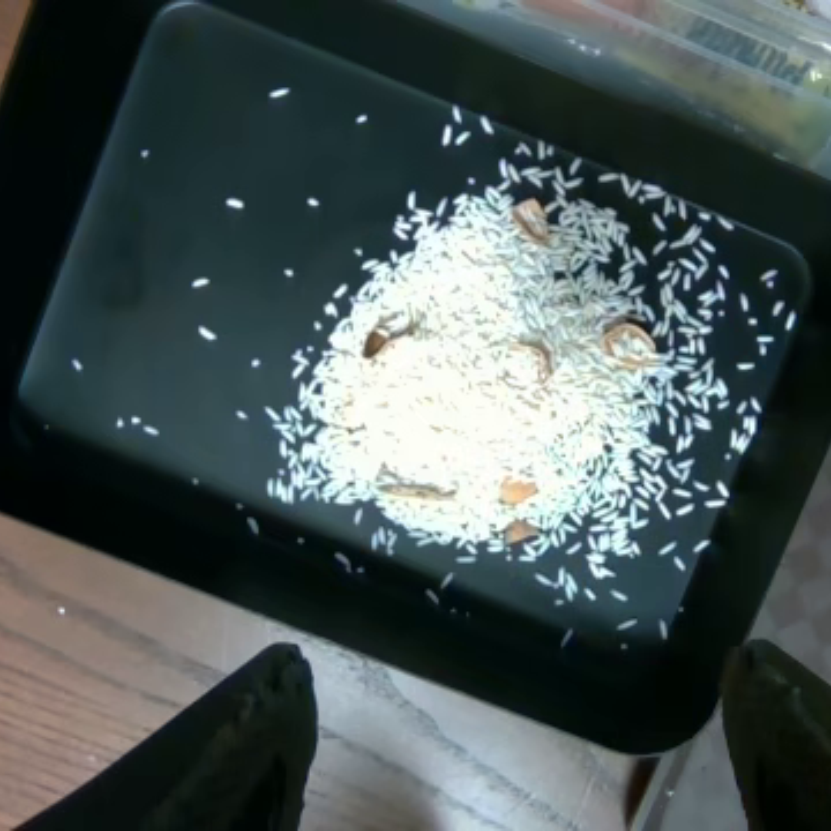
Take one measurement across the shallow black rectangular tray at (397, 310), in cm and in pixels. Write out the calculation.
True size ≈ 18.8 cm
Edges: (277, 617), (499, 54)
Apparent size = √((499 - 277)² + (617 - 54)²) = 605 px
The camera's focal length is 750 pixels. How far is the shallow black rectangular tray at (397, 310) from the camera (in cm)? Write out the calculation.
Distance = focal length × true size / apparent size = 750 × 18.8 / 605 = 23.3 cm
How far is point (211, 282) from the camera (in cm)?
26.1
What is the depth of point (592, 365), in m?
0.261
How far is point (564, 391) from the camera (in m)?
0.261
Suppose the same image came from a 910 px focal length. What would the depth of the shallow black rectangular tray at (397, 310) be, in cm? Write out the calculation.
Distance = focal length × true size / apparent size = 910 × 18.8 / 605 = 28.3 cm
